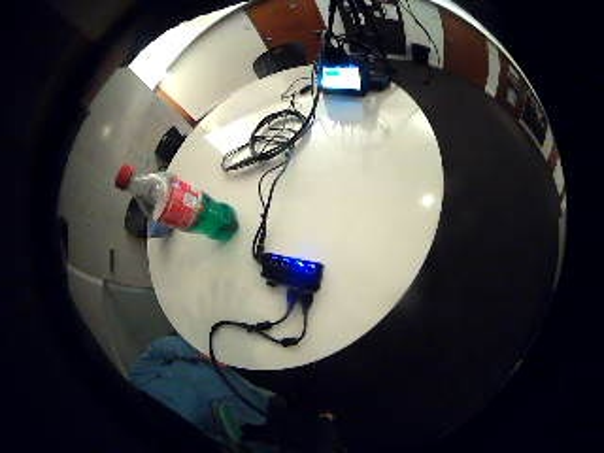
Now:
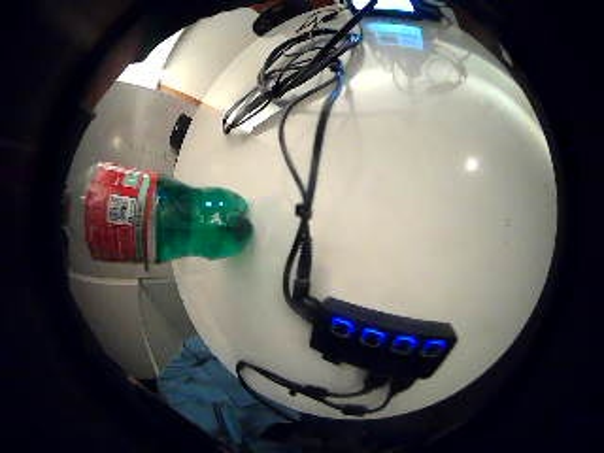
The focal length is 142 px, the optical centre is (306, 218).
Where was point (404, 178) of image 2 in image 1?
[305, 205]
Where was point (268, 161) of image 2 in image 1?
[250, 193]
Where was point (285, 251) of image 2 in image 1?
[254, 235]
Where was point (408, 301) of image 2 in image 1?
[305, 254]
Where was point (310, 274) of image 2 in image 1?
[264, 242]
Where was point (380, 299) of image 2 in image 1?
[293, 254]
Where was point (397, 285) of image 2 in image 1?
[300, 247]
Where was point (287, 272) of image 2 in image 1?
[254, 243]
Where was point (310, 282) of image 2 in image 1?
[264, 246]
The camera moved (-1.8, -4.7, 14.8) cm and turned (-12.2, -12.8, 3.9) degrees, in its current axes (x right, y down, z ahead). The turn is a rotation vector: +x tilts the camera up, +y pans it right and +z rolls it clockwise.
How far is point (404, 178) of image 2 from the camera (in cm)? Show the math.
Match in image 1: (305, 205)
Lens distortion: too large to triangulate
Estimated depth ≈ 8.3 cm
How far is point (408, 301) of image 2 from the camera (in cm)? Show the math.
Match in image 1: (305, 254)
Lens distortion: too large to triangulate
Estimated depth ≈ 7.3 cm
